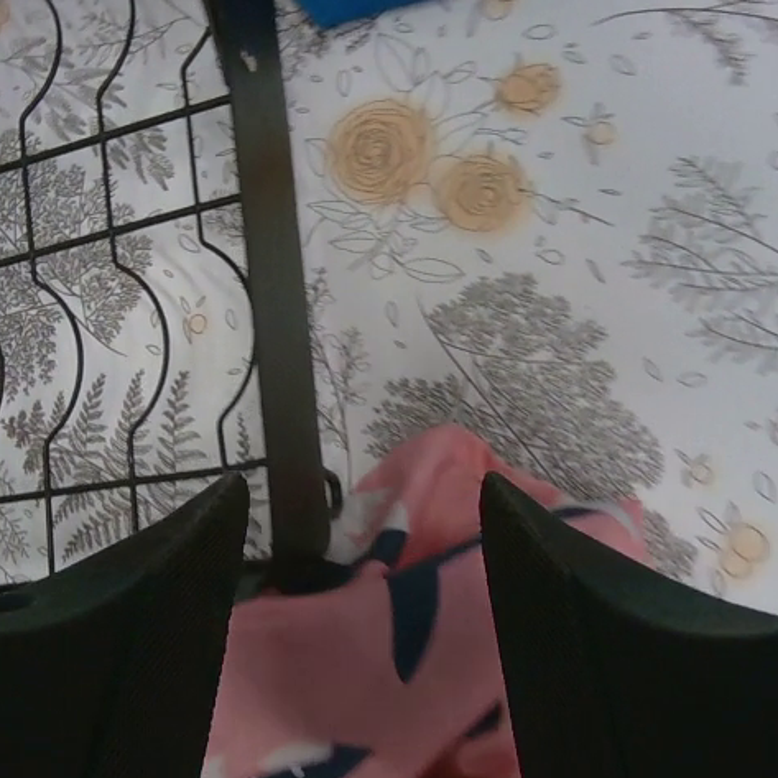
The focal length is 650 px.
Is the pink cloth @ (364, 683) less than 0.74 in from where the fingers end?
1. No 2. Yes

1.

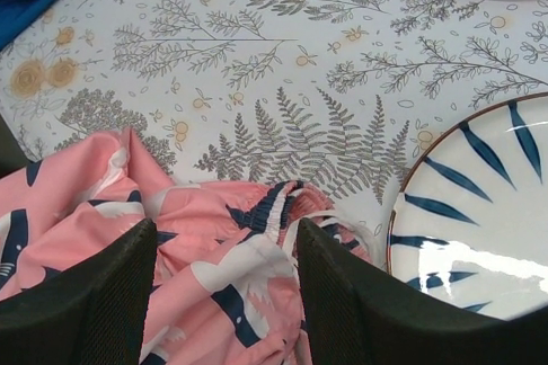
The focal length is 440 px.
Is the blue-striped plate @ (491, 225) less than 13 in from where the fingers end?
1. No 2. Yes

2.

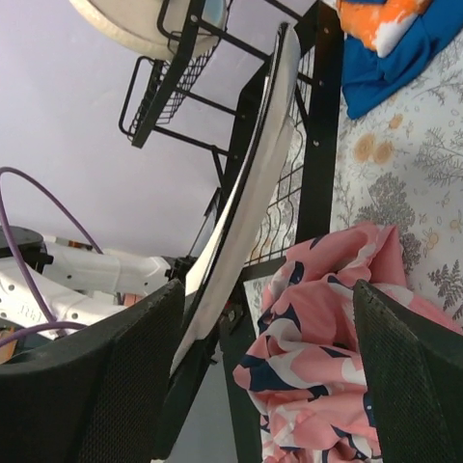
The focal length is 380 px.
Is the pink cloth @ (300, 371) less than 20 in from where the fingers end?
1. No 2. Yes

2.

